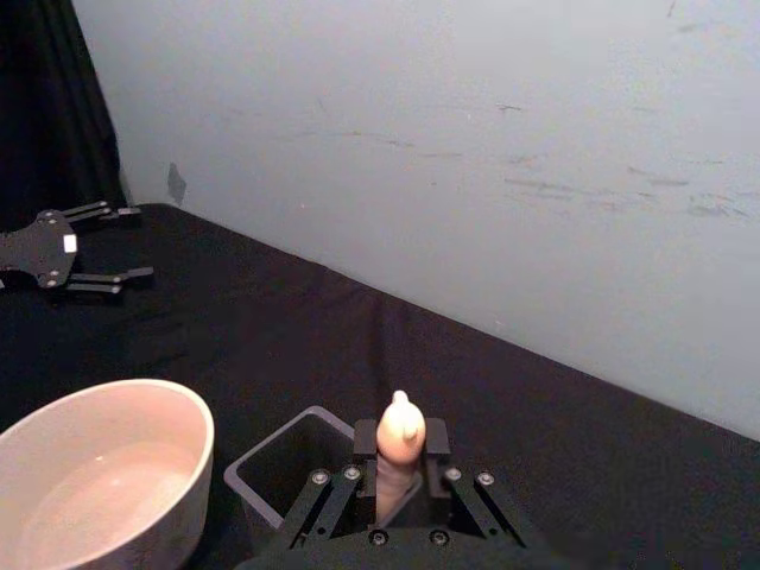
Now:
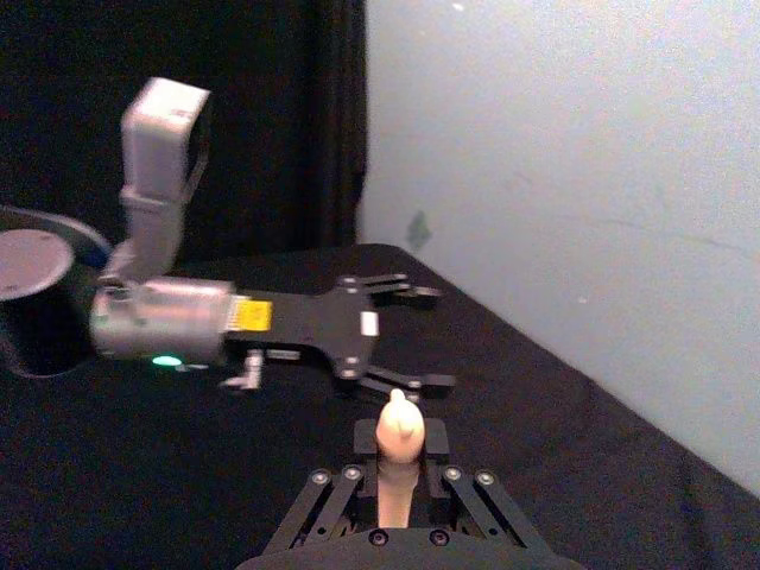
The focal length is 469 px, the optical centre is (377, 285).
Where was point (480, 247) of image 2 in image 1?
[224, 183]
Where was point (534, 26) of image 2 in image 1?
out of view
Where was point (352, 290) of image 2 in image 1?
[52, 221]
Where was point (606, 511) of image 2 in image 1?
[320, 347]
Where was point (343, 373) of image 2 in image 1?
[47, 284]
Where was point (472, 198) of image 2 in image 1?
[205, 140]
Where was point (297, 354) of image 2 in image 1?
[2, 281]
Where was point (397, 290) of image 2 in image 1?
[101, 215]
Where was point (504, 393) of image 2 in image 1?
[251, 294]
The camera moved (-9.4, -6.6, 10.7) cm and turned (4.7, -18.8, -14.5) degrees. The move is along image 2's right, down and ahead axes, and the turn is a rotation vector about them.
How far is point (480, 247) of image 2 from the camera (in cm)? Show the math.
In image 1: (224, 183)
Lens distortion: small
With the camera's turn undone = (224, 183) rotated by (-4.7, 18.8, 14.5) degrees = (406, 212)
Shift in x = 406 − 480 = -74 px
Pixels from centre = 406 − 377 = 29 px
Depth = (focal length × move right − pixels from centre × move ahead) / shift = (469 × (-9.4) − 29 × 10.7) / (-74) = (-4408.6 − 310.3) / (-74) = -4718.9 / (-74) = 63.8 cm
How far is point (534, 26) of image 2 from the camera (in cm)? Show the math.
In image 1: out of view, so can't triangulate
Depth by eye ≈ 49.5 cm
